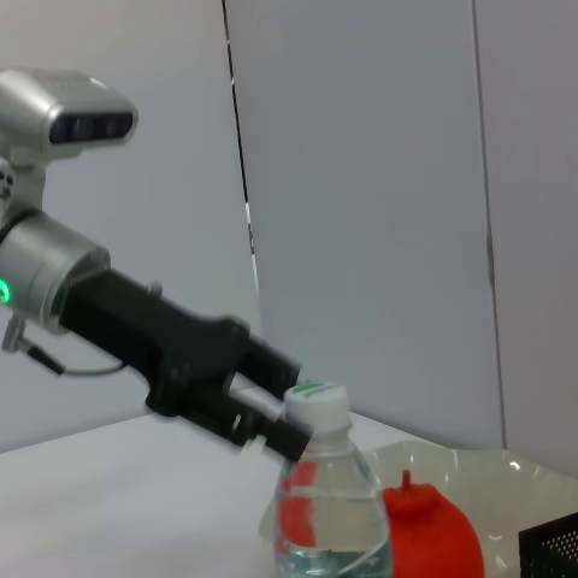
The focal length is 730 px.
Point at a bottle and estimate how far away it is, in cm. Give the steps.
Position in the image: (330, 511)
Opposite edges: (279, 480), (377, 480)
Size in the image = 377 - 279 = 98 px
Real size ≈ 4.9 cm
Distance from the camera = focal length × real size / size in the image = 730 × 4.9 / 98 = 36.5 cm
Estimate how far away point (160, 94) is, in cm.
93.0
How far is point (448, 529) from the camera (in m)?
0.469
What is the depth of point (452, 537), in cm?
46.6
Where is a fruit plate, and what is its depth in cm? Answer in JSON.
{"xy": [507, 494], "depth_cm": 54.7}
